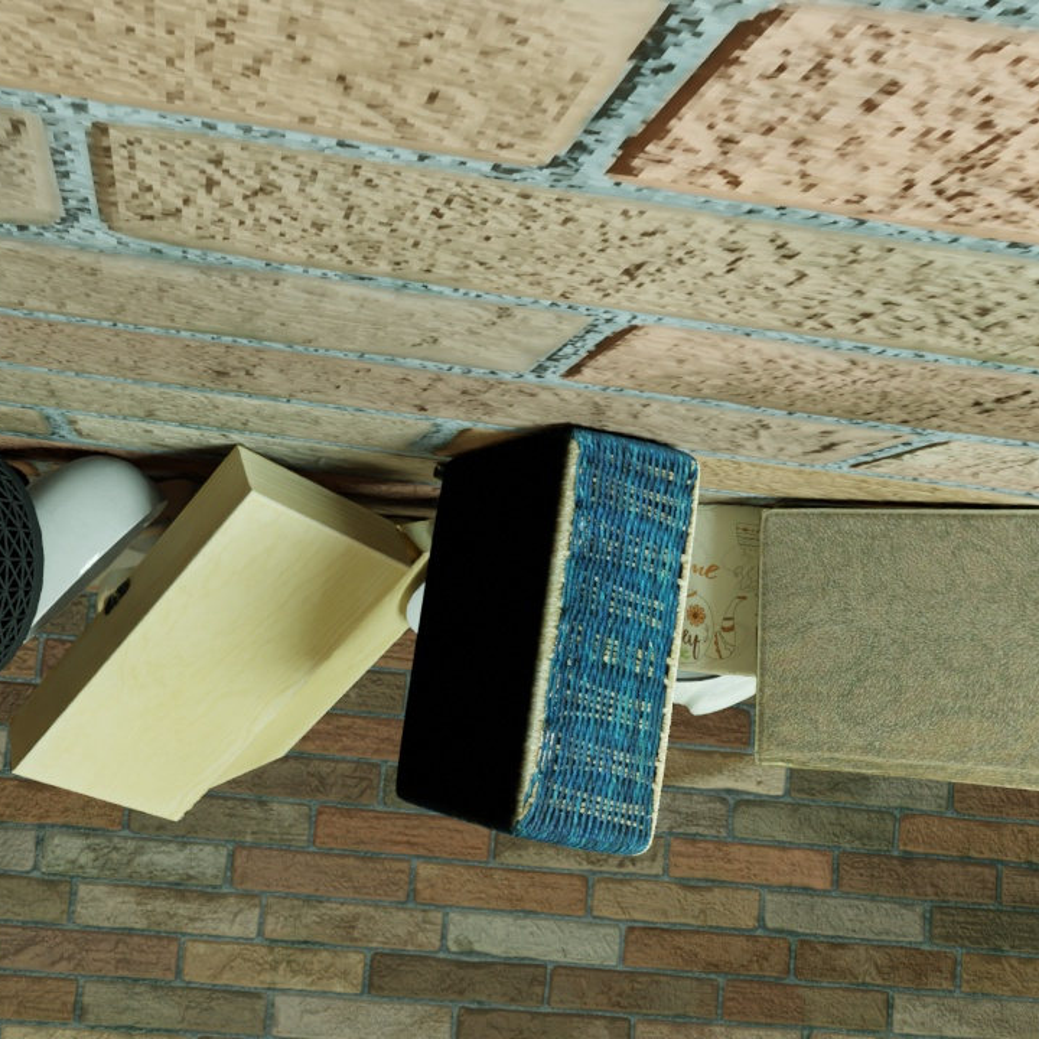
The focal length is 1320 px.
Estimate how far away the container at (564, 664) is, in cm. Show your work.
Edges: (583, 427), (521, 837)
True size ≈ 20.2 cm
Size in pixels = √((583 − 521)² + (837 − 427)²) = 415 px
Distance = focal length × true size / size in pixels = 1320 × 20.2 / 415 = 64.3 cm
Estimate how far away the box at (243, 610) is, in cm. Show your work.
Edges: (345, 497), (84, 795)
True size ≈ 25.4 cm
Size in pixels = √((345 − 84)² + (795 − 497)²) = 396 px
Distance = focal length × true size / size in pixels = 1320 × 25.4 / 396 = 84.7 cm
